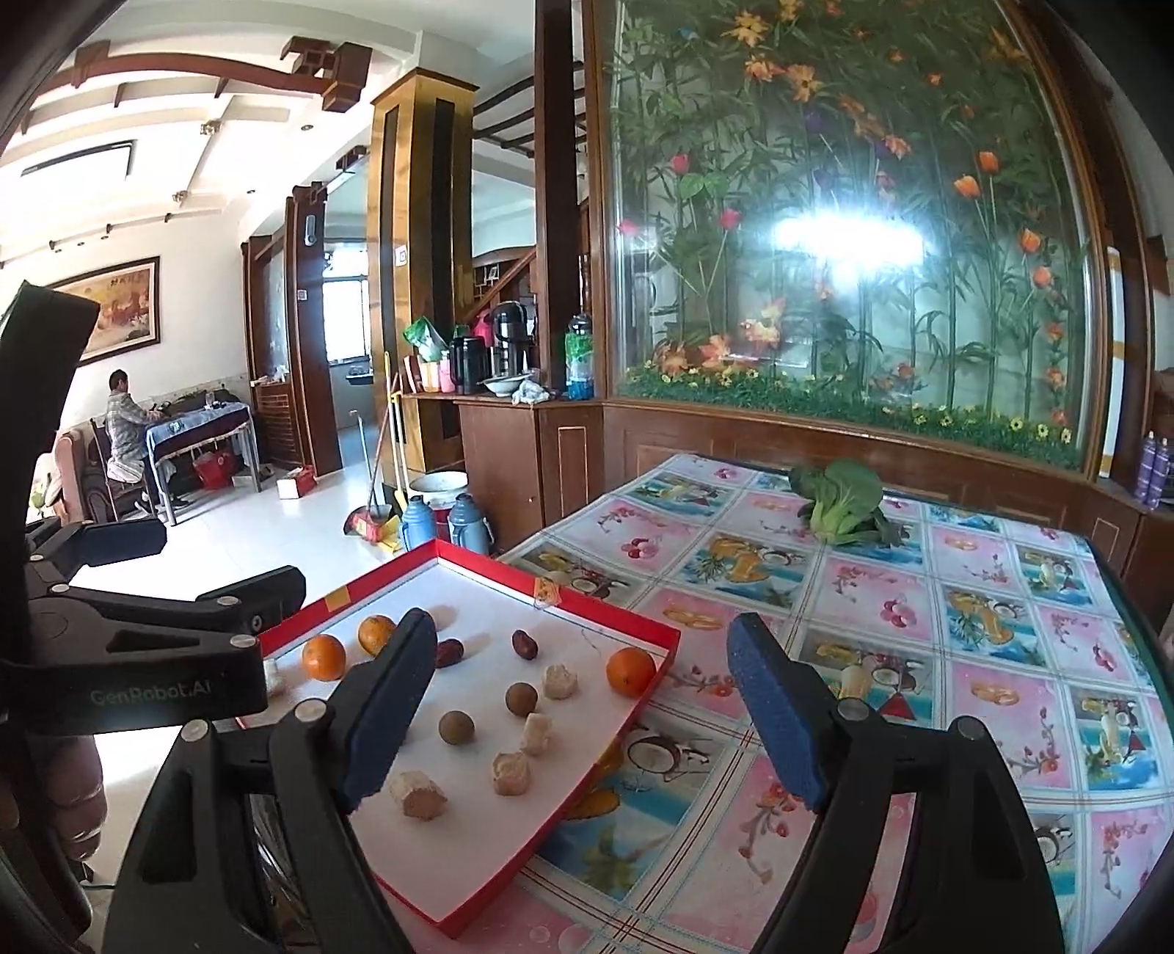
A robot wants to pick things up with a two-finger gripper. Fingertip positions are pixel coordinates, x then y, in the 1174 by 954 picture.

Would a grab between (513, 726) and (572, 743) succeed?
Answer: Yes

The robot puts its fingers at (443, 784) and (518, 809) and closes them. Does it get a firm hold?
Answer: No

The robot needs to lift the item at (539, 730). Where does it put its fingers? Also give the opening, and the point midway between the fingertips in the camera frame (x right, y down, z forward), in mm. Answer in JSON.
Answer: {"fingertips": [[496, 735], [580, 752]], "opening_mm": 54, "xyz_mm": [-27, 151, 246]}

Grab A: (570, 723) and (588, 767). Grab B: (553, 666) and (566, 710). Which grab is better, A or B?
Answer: B

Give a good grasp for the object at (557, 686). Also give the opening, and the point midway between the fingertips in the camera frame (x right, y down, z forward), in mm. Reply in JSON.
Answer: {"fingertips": [[552, 659], [572, 718]], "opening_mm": 60, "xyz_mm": [-14, 133, 296]}

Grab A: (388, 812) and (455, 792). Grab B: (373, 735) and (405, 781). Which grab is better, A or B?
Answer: A

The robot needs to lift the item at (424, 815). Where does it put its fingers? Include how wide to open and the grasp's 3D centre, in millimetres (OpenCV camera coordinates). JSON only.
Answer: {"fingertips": [[418, 763], [425, 841]], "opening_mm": 55, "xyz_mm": [-89, 169, 198]}

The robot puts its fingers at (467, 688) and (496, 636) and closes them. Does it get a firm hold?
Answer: No

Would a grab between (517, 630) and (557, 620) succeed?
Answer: No

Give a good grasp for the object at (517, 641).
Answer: [[502, 657], [544, 645]]

